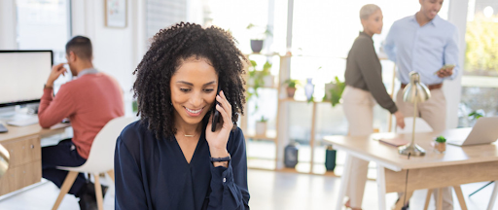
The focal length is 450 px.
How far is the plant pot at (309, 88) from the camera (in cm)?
445.7
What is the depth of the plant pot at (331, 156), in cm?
452.7
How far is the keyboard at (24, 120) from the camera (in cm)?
319.7
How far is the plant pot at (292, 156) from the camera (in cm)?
462.5
